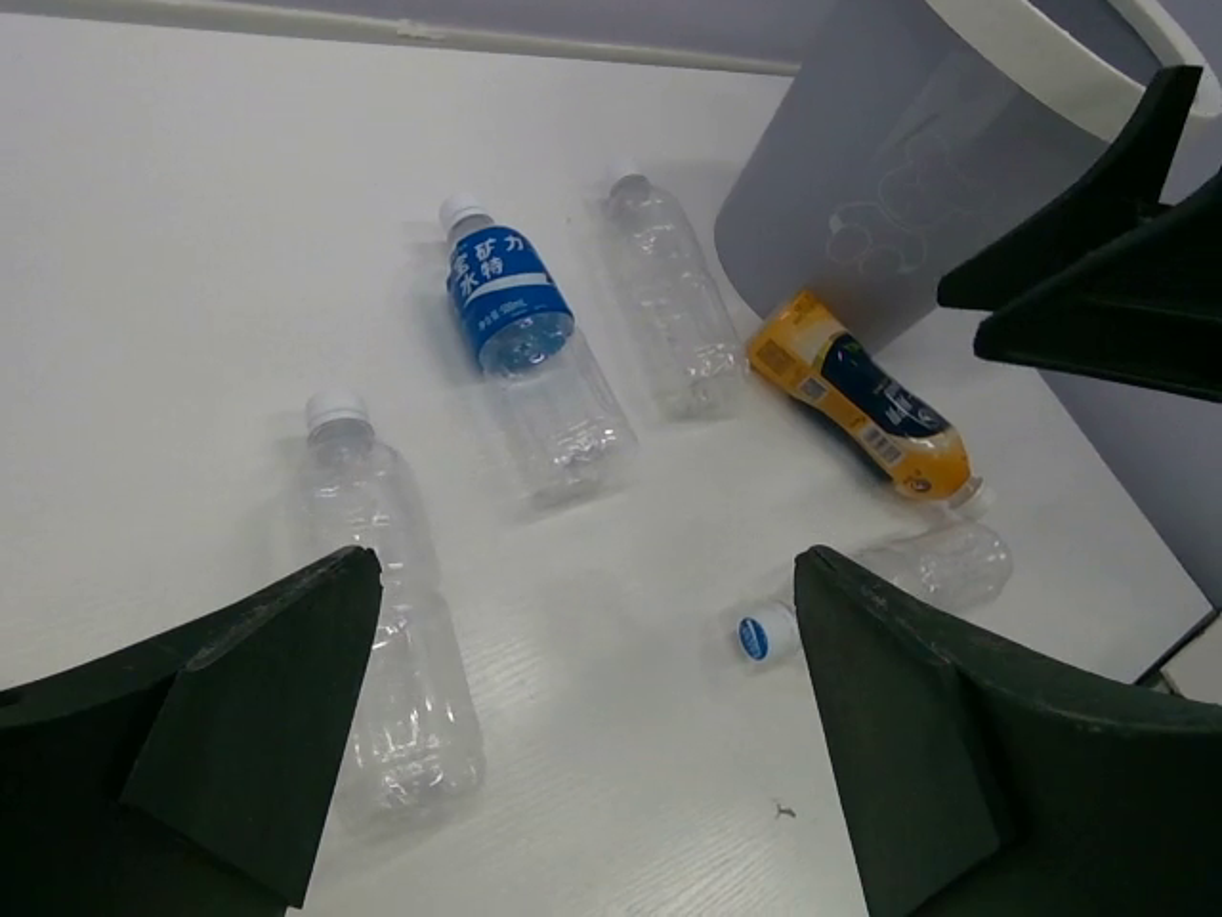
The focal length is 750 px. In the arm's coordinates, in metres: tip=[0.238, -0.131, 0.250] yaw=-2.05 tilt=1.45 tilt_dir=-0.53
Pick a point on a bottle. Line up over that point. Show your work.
Bottle: pixel (690, 348)
Going straight down, the gripper lands at: (395, 766)
Error right in the image ≈ 0.161 m
Error up in the image ≈ 0.290 m
Image right, in the arm's axes = (cos(yaw), sin(yaw)) = (cos(-2.05), sin(-2.05)) = (-0.461, -0.887)
Image up, in the arm's axes = (-sin(yaw), cos(yaw)) = (0.887, -0.461)
Move = error right * image right + error up * image up = 0.161 * (-0.461, -0.887) + 0.290 * (0.887, -0.461) = (0.183, -0.276) m
Goal = tip + move = (0.238, -0.131) + (0.183, -0.276) = (0.421, -0.407) m
Length of the move = sqrt(0.183^2 + (-0.276)^2) = 0.331 m
Lined up before moving (within 0.02 m)? 0.331 >= 0.02, so no
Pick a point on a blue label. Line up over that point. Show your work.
Blue label: pixel (499, 285)
Going straight down, the gripper lands at: (395, 766)
Error right in the image ≈ 0.012 m
Error up in the image ≈ 0.253 m
Image right, in the arm's axes = (cos(yaw), sin(yaw)) = (cos(-2.05), sin(-2.05)) = (-0.461, -0.887)
Image up, in the arm's axes = (-sin(yaw), cos(yaw)) = (0.887, -0.461)
Move = error right * image right + error up * image up = 0.012 * (-0.461, -0.887) + 0.253 * (0.887, -0.461) = (0.219, -0.127) m
Goal = tip + move = (0.238, -0.131) + (0.219, -0.127) = (0.457, -0.258) m
Length of the move = sqrt(0.219^2 + (-0.127)^2) = 0.253 m
Lined up before moving (within 0.02 m)? 0.253 >= 0.02, so no
